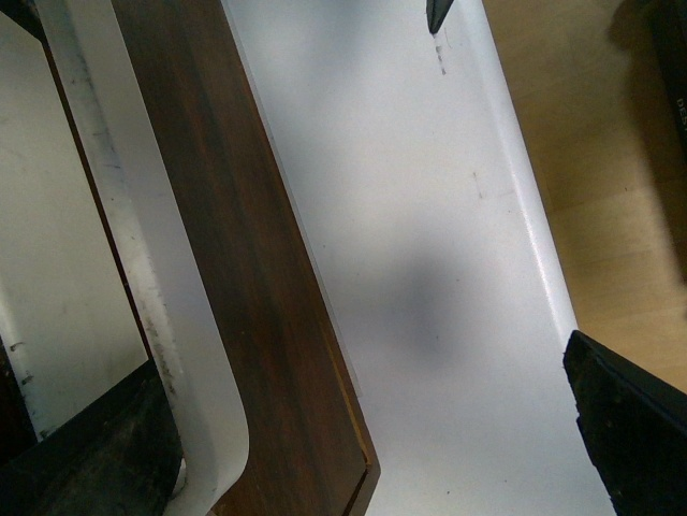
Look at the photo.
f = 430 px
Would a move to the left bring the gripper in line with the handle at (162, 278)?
Yes
